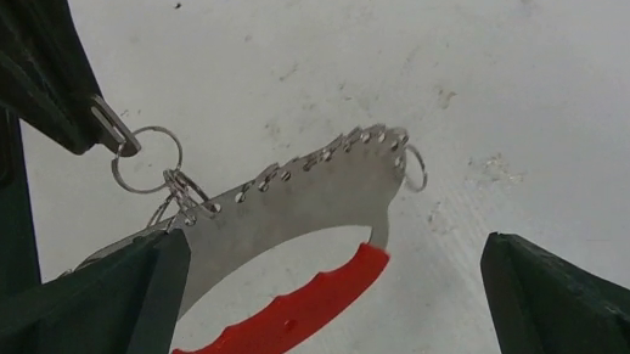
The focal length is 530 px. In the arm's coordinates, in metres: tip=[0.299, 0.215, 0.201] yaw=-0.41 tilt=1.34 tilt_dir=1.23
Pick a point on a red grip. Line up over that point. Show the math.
Red grip: pixel (256, 340)
Where the gripper would land: (431, 346)
Offset right in the image ≈ -0.061 m
Offset up in the image ≈ -0.011 m
Image right, in the arm's axes = (cos(yaw), sin(yaw)) = (cos(-0.41), sin(-0.41)) = (0.917, -0.399)
Image up, in the arm's axes = (-sin(yaw), cos(yaw)) = (0.399, 0.917)
Move = offset right × image right + offset up × image up = -0.061 × (0.917, -0.399) + (-0.011) × (0.399, 0.917) = (-0.060, 0.014) m
New position = tip + move = (0.299, 0.215) + (-0.060, 0.014) = (0.239, 0.229) m
Length of the move = √((-0.060)² + 0.014²) = 0.062 m
Lined up already (within 0.02 m)? 0.062 ≥ 0.02, so no
